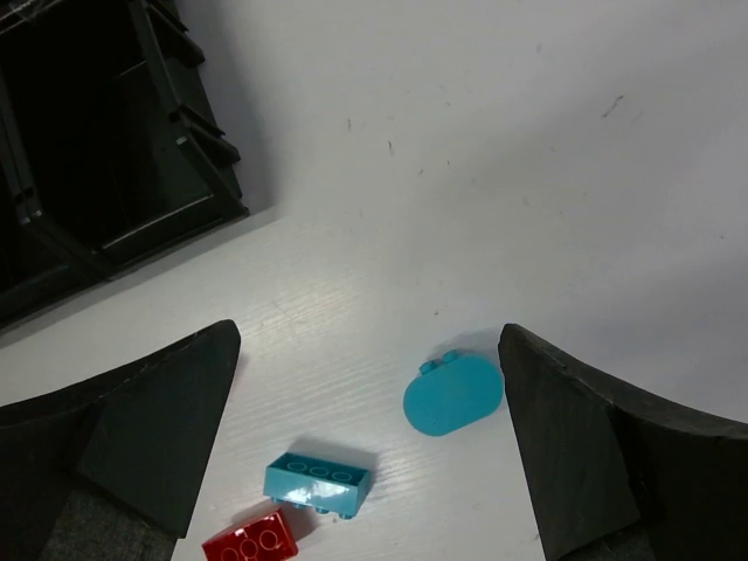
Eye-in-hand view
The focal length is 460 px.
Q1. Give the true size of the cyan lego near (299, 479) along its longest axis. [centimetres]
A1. around 6.7 cm

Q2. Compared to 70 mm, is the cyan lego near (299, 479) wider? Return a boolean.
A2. false

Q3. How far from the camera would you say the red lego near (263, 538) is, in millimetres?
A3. around 311 mm

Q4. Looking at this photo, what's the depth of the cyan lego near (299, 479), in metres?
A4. around 0.297 m

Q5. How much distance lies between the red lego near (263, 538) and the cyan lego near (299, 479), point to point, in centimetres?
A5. around 5.6 cm

